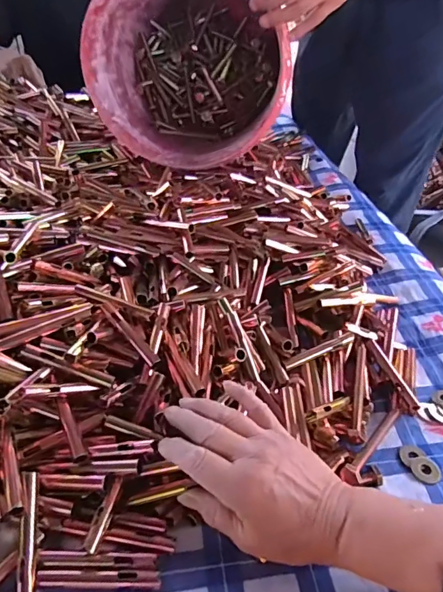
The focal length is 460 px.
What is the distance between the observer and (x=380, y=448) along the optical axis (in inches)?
16.83

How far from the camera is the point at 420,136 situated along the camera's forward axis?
82.1cm

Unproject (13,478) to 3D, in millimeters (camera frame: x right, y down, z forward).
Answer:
(-151, 132, 342)

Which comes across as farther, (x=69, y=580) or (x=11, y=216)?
(x=11, y=216)

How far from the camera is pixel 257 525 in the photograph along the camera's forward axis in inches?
12.48

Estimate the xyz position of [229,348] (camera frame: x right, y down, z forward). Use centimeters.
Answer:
(0.9, 5.3, 47.4)

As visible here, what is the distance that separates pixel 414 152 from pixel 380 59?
17.9 cm

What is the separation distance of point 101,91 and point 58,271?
14.10 inches

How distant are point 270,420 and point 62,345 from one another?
0.194 metres

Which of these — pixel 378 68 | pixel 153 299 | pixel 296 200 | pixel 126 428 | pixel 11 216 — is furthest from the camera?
pixel 378 68

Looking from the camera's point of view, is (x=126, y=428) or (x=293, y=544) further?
(x=126, y=428)

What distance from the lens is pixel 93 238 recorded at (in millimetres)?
518

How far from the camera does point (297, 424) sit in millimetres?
401

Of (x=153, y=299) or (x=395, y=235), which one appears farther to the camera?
(x=395, y=235)

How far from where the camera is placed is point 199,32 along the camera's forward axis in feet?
2.546

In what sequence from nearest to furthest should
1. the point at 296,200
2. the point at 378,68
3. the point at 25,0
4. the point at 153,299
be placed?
1. the point at 153,299
2. the point at 296,200
3. the point at 378,68
4. the point at 25,0

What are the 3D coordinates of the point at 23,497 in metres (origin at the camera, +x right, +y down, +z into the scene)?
(-0.141, 0.143, 0.335)

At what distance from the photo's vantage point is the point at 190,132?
0.776 meters

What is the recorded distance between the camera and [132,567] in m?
0.330

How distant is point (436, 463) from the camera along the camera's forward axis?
41.7cm

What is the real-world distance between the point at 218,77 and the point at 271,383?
1.766 feet

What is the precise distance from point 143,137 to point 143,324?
1.343 ft

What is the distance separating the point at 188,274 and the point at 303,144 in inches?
21.91
